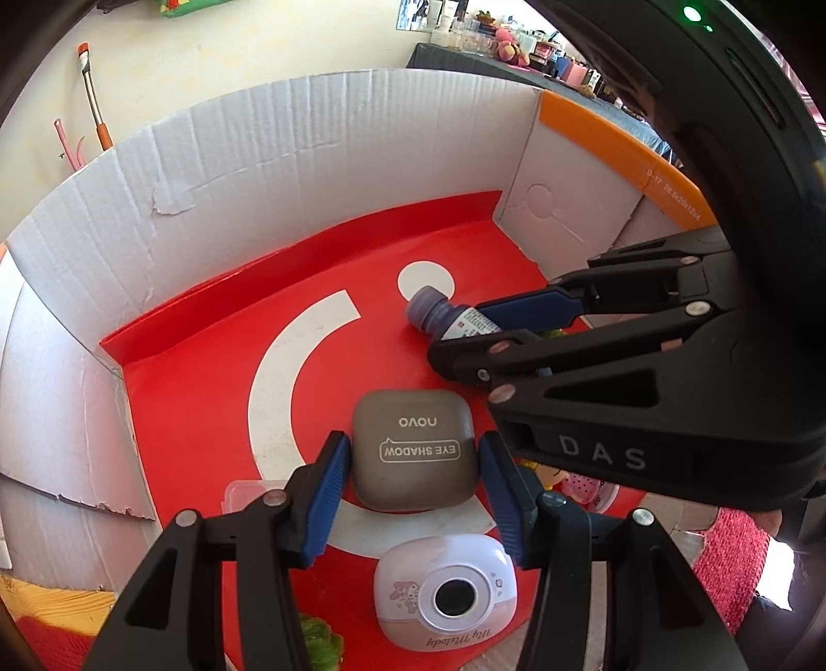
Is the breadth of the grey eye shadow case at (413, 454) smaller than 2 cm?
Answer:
no
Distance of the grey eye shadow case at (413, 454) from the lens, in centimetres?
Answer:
10.8 cm
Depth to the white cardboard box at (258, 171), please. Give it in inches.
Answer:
3.7 in
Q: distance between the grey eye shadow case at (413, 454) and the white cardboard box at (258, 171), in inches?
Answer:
4.7 in
